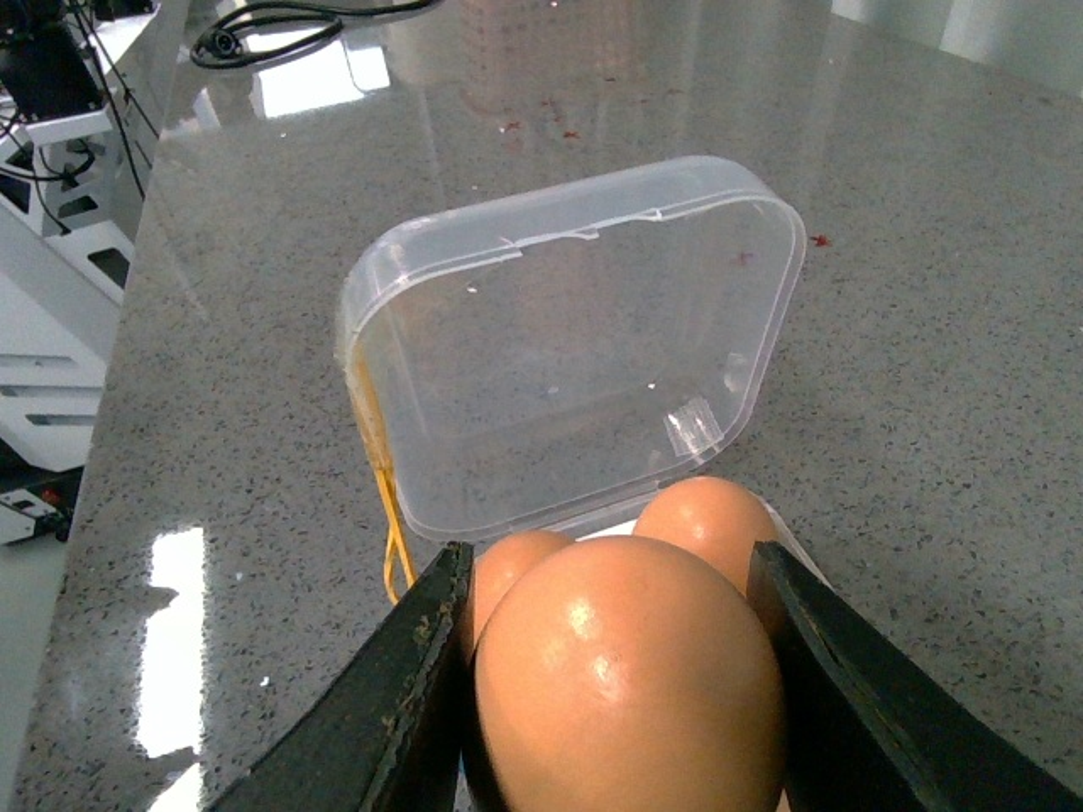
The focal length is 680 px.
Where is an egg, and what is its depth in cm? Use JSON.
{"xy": [630, 684], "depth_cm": 7.2}
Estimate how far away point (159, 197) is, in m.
0.49
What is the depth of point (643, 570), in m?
0.08
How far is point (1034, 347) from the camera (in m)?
0.30
